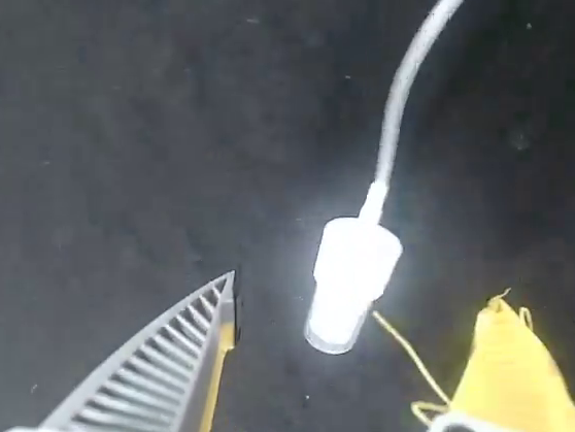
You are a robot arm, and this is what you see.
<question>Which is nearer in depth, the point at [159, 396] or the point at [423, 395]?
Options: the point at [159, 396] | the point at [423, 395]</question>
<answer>the point at [159, 396]</answer>
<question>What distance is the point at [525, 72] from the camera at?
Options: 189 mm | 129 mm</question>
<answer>129 mm</answer>
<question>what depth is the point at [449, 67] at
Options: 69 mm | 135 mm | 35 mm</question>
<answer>135 mm</answer>
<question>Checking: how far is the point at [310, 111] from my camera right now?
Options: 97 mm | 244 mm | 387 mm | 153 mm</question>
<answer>153 mm</answer>
